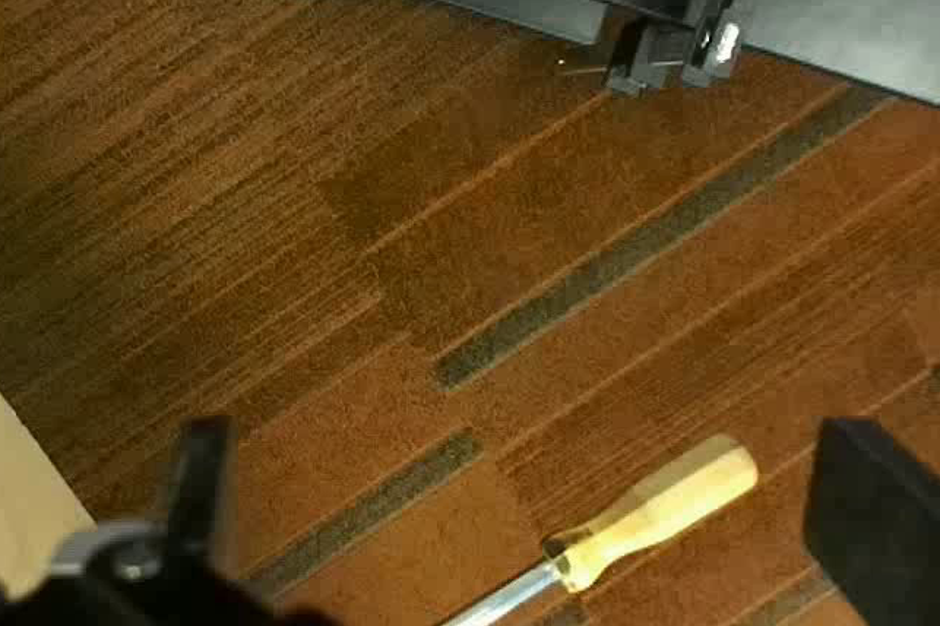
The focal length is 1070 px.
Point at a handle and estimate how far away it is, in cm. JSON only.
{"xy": [708, 474], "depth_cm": 57.6}
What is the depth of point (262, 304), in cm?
137.1
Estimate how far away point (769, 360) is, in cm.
148.0
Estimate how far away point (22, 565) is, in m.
0.639
